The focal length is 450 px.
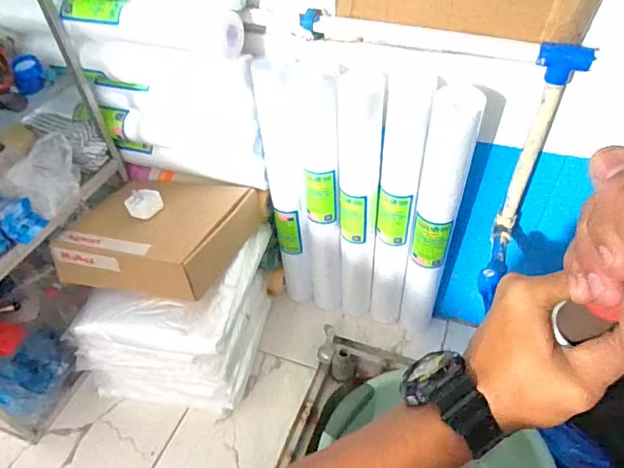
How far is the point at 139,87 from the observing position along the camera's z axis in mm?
725

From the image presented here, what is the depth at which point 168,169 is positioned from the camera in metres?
0.852

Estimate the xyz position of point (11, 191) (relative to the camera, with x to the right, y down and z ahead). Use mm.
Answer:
(-454, -65, 694)

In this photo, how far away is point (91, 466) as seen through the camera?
2.479 feet

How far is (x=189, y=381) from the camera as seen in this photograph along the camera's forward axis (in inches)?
28.91

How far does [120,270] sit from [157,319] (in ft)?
0.296

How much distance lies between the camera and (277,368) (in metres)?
0.860

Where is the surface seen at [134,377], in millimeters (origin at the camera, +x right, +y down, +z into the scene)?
(-292, 235, 758)

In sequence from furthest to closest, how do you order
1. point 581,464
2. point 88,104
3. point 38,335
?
point 38,335, point 88,104, point 581,464

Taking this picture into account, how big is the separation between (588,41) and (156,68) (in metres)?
0.581

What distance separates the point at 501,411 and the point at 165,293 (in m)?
0.489

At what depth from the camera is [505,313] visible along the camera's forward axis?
0.281 m

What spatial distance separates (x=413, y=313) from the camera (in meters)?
0.848

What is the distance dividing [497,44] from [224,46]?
0.346 m

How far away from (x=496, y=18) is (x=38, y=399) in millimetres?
918

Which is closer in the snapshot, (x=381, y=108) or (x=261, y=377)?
(x=381, y=108)

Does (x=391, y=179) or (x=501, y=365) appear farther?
(x=391, y=179)

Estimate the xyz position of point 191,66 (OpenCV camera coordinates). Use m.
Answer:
(-0.175, -0.244, 0.657)

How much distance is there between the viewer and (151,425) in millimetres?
793

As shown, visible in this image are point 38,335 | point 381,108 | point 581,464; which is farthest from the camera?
point 38,335

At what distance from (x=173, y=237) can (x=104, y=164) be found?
0.230 meters

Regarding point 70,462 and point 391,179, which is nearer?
point 391,179

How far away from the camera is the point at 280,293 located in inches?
37.02
